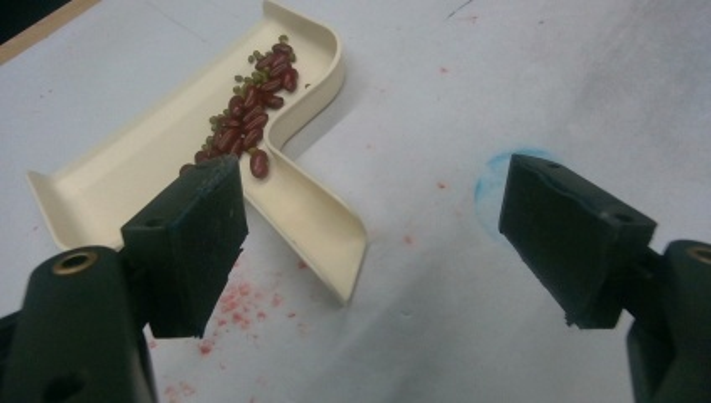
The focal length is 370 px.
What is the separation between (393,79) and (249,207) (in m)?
0.10

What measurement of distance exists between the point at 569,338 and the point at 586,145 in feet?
0.27

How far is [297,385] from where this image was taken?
133 mm

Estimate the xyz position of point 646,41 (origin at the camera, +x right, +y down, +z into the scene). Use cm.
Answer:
(14.1, -7.8, 17.6)

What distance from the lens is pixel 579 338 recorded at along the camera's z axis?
0.12 metres

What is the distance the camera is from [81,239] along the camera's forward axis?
7.51 inches

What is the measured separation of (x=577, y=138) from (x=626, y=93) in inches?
1.36

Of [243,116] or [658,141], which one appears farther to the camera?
[243,116]

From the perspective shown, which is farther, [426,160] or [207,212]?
[426,160]

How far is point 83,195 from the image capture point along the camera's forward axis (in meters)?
0.21

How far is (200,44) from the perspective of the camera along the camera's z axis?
0.843 feet

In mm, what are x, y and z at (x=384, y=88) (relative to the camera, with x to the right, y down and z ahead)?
(16, -62, 198)

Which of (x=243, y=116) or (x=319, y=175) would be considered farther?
(x=243, y=116)

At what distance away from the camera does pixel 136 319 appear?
6.3cm

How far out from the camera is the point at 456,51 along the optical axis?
0.655ft

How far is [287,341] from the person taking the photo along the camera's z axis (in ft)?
0.47

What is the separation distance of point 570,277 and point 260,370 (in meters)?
0.11
